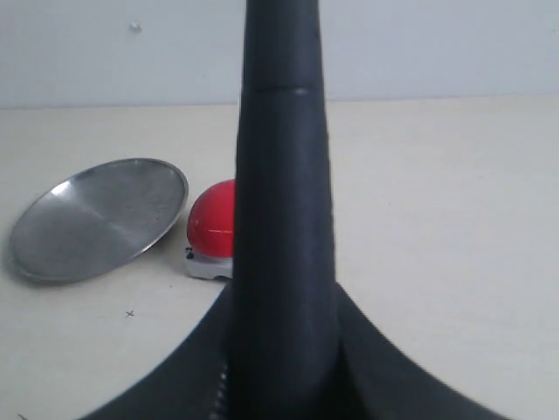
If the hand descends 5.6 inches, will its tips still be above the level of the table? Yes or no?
yes
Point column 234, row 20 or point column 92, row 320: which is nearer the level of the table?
It's point column 92, row 320.
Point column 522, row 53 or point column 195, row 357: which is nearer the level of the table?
It's point column 522, row 53.
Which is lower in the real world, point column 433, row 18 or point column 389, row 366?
Point column 433, row 18 is lower.
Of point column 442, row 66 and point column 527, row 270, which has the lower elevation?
It's point column 527, row 270.
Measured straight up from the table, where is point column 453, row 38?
Its height is 3.1 inches.
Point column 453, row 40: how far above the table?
It's 3.0 inches up.
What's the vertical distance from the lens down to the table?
It's 12.0 inches up.
